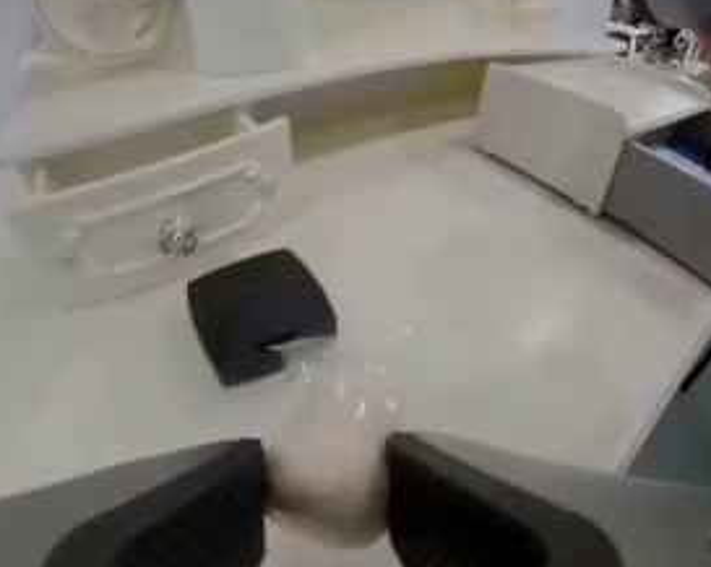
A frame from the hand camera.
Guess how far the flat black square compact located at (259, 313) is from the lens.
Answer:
Looking through the camera, the flat black square compact located at (259, 313) is about 18.6 centimeters away.
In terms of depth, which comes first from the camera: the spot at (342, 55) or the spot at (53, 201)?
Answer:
Of the spot at (342, 55) and the spot at (53, 201), the shallower in depth is the spot at (53, 201).
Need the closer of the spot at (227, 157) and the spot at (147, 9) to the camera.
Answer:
From the camera's viewpoint, the closer of the spot at (227, 157) and the spot at (147, 9) is the spot at (227, 157).
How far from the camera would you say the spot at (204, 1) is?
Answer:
Looking through the camera, the spot at (204, 1) is about 22.2 centimeters away.
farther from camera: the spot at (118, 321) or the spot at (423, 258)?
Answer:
In this photo, of the spot at (118, 321) and the spot at (423, 258), the more distant one is the spot at (423, 258).
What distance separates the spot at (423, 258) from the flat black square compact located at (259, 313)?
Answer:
distance from the spot at (423, 258) to the flat black square compact located at (259, 313) is roughly 11.6 centimeters
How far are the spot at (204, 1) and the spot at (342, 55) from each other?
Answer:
The distance separating the spot at (204, 1) and the spot at (342, 55) is roughly 12.3 centimeters.
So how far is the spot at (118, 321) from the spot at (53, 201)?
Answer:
From the spot at (118, 321) to the spot at (53, 201) it is 7.8 centimeters.
